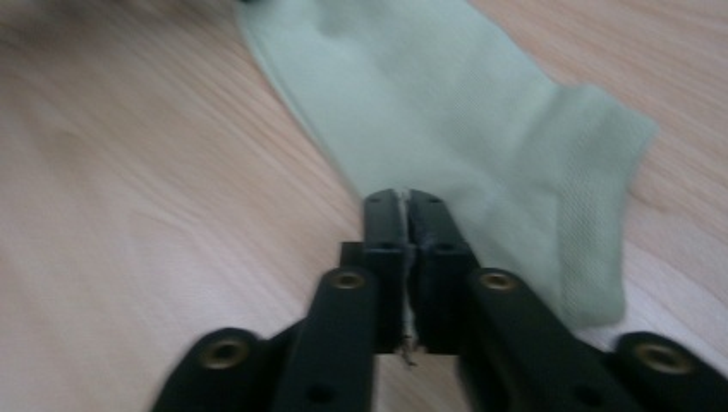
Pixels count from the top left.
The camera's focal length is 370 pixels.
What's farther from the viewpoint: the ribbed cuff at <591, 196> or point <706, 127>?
point <706, 127>
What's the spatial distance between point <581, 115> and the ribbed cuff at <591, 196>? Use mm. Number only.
36
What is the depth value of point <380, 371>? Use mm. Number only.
119
